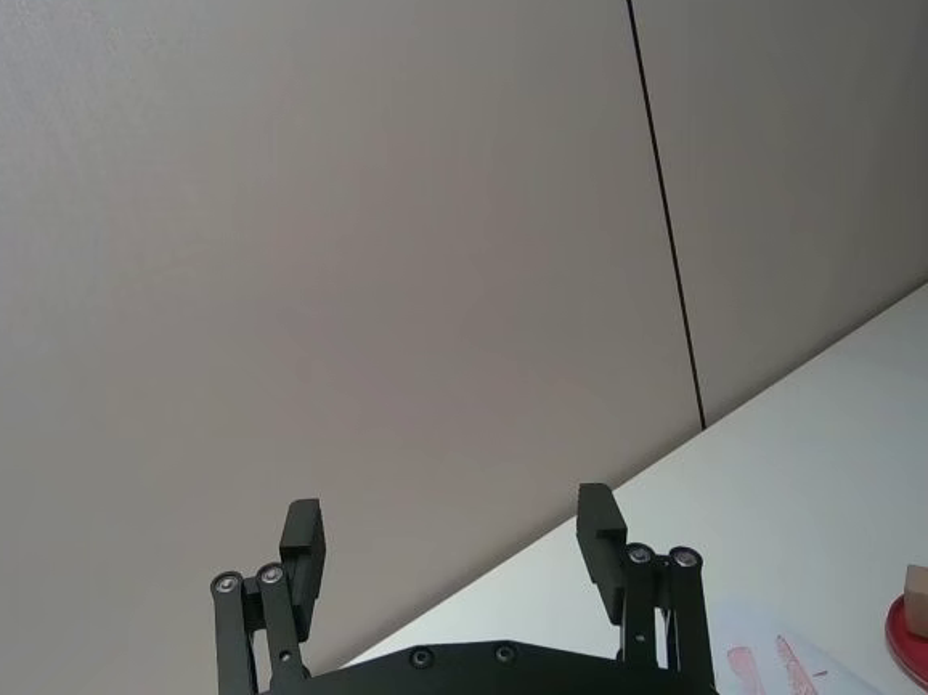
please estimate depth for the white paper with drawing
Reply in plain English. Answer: Looking through the camera, the white paper with drawing is about 325 mm away.
